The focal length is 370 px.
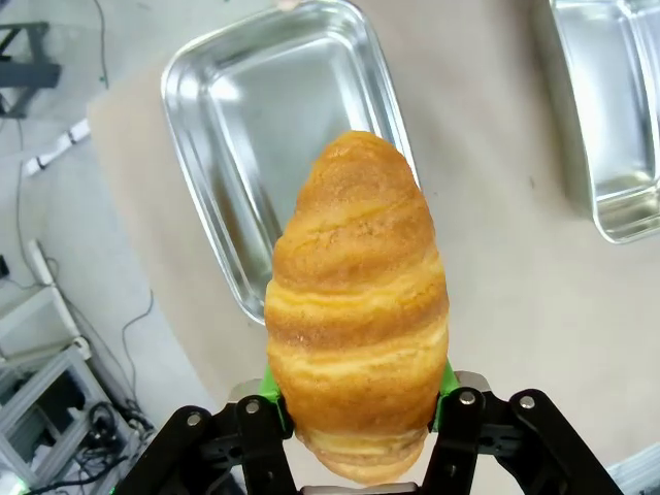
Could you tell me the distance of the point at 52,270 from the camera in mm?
1351

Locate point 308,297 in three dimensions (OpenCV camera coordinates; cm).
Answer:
(-0.6, 1.2, 10.1)

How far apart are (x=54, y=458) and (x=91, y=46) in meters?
1.613

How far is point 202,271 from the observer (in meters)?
0.291

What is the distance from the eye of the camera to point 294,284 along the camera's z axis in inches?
4.07

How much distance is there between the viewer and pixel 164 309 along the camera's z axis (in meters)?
0.308

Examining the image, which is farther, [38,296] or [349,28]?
[38,296]

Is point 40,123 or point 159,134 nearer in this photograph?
point 159,134

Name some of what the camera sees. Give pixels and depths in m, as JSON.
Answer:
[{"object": "container", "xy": [259, 133], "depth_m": 0.252}, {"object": "bread", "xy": [356, 310], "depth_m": 0.097}]

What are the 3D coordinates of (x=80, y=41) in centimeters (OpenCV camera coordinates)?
(-93.5, -79.3, 101.7)

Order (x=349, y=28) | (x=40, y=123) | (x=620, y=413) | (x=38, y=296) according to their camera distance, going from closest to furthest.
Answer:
(x=349, y=28) < (x=620, y=413) < (x=40, y=123) < (x=38, y=296)

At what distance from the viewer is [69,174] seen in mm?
1191

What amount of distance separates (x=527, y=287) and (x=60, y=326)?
1858mm

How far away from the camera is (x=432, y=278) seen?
0.101 meters

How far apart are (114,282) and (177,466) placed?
4.929ft

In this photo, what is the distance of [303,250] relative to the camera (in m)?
0.101

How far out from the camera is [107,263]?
1.308 metres

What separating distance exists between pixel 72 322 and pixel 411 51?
1771 mm
